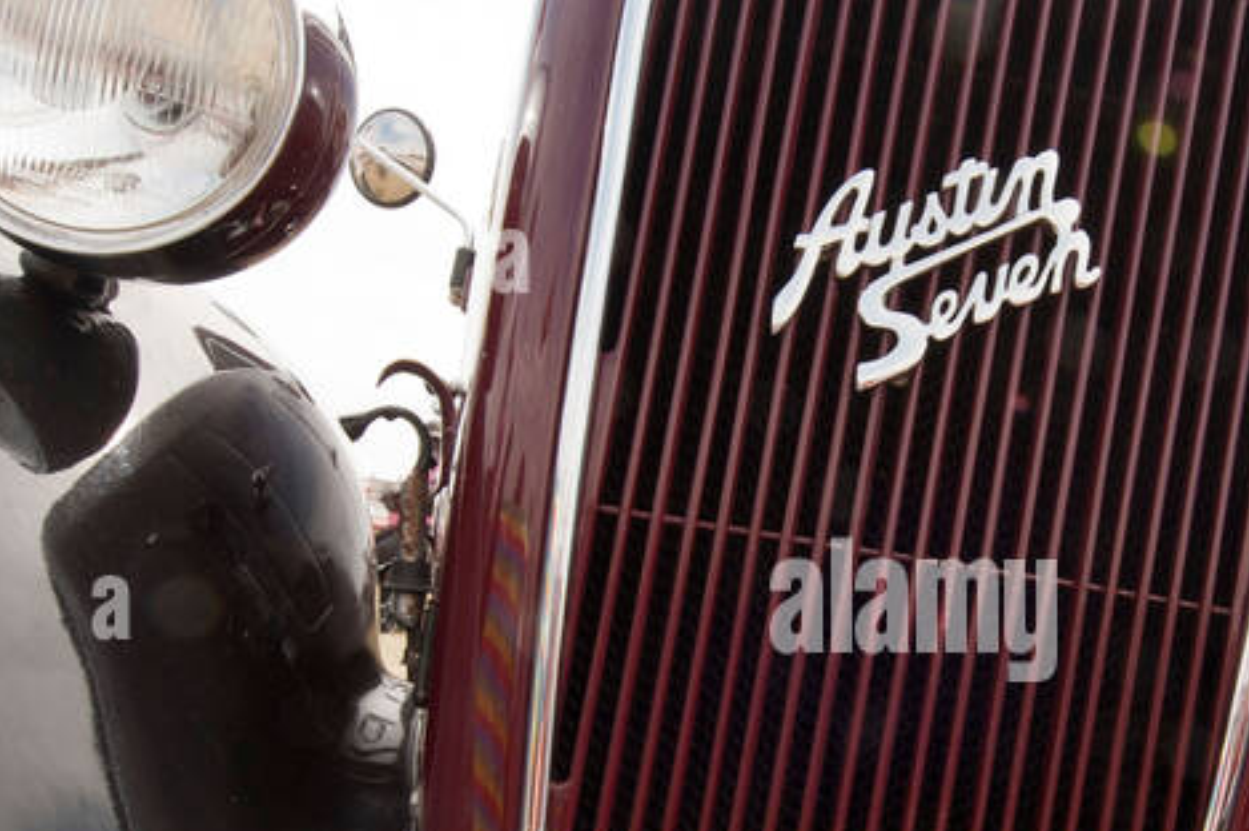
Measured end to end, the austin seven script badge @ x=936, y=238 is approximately 127 millimetres.
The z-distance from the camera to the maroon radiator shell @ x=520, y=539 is 866 millimetres.
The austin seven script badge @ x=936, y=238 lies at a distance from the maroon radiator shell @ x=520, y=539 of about 205 millimetres.
